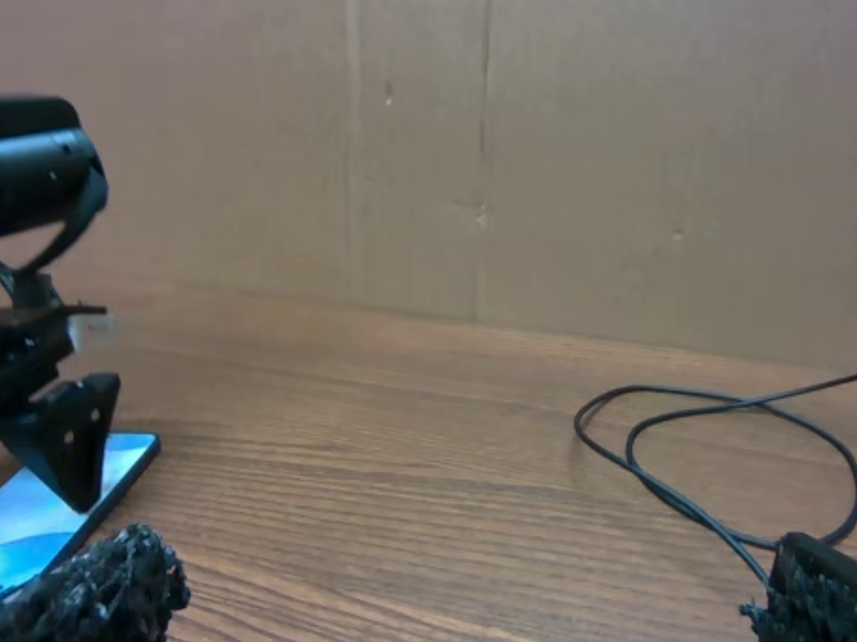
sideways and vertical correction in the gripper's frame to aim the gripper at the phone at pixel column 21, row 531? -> 26.1 centimeters left, then 17.4 centimeters down.
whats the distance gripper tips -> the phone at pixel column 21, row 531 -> 36.9 centimeters.
